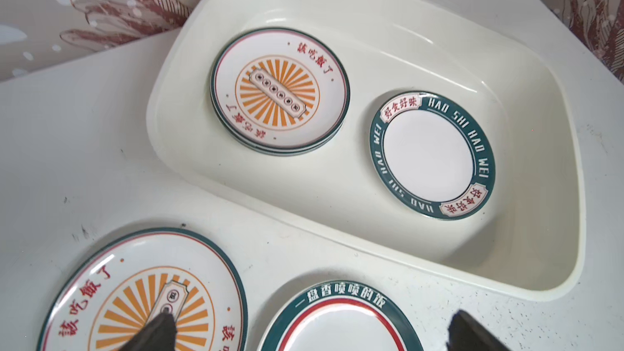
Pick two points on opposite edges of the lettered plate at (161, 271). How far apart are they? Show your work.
Actual span ≈ 18.0 cm
Edges: (47, 317), (246, 327)
Span in the image = √((246 - 47)² + (327 - 317)²) = 199 px
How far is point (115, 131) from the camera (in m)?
0.34
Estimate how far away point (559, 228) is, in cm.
31.3
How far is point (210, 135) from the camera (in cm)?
35.7
